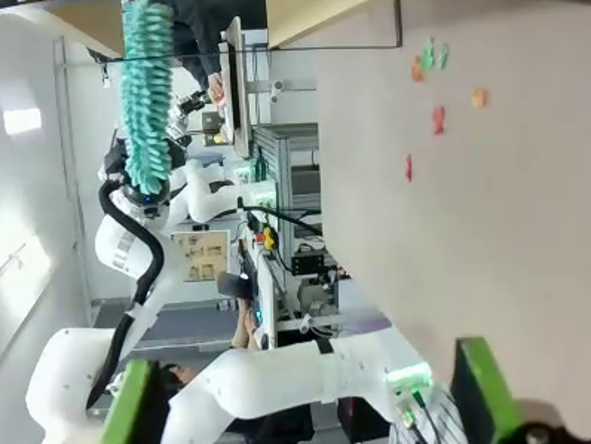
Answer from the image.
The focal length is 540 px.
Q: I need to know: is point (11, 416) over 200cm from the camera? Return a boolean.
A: true
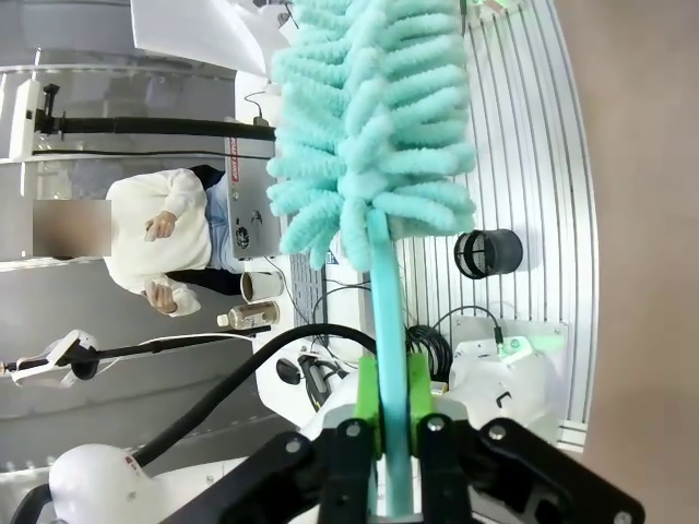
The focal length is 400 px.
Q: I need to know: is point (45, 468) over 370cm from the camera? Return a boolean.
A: false
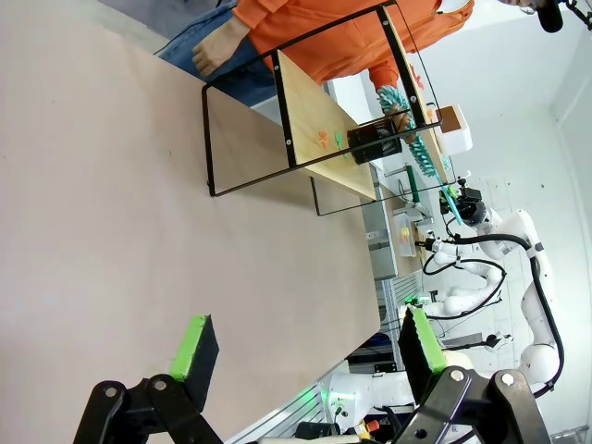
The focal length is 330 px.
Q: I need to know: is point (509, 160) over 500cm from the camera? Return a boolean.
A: false
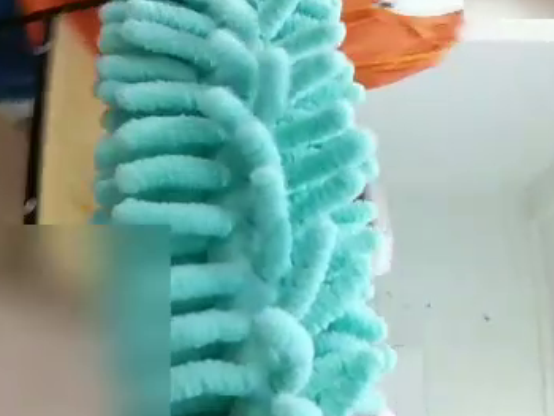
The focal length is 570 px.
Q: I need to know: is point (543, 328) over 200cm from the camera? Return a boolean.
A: true
